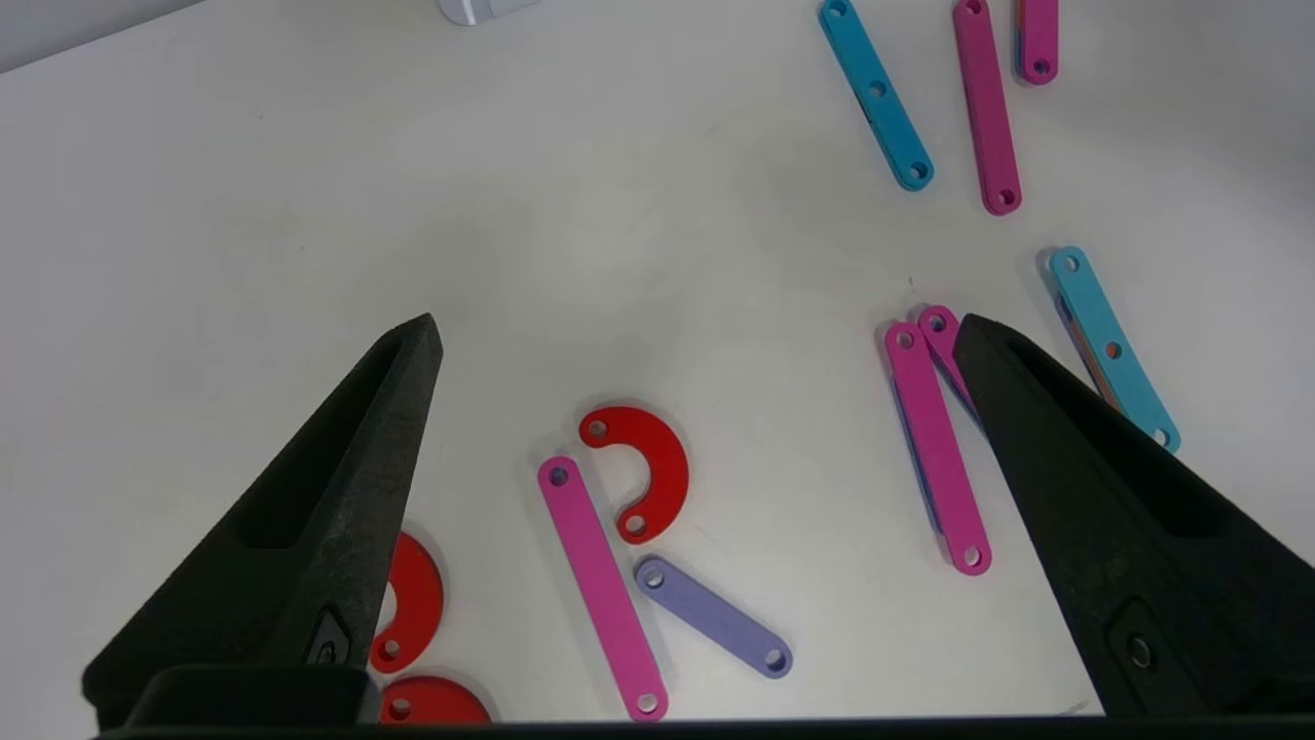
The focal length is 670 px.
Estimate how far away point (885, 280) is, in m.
0.35
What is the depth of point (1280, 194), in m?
0.37
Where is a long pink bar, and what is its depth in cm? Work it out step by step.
Location: (906, 345)
Opposite edges: (897, 324), (975, 574)
Apparent size = sqrt((975 - 897)**2 + (574 - 324)**2) = 262 px
Actual size ~ 13.0 cm
Distance = focal length * actual size / apparent size = 670 * 13.0 / 262 = 33.2 cm
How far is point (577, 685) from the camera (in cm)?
31.7
